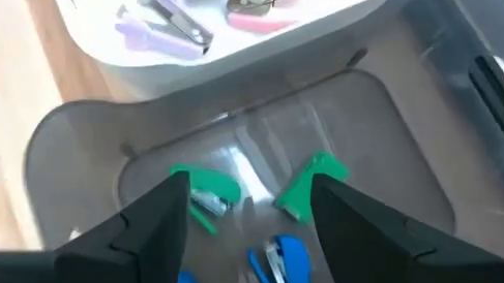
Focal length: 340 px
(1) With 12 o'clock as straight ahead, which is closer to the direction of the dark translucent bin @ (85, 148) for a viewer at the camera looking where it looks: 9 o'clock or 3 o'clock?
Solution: 9 o'clock
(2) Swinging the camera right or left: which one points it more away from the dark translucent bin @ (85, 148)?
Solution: right
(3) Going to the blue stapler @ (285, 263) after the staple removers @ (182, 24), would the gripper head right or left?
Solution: right
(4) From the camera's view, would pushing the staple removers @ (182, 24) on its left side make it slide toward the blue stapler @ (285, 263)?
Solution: yes
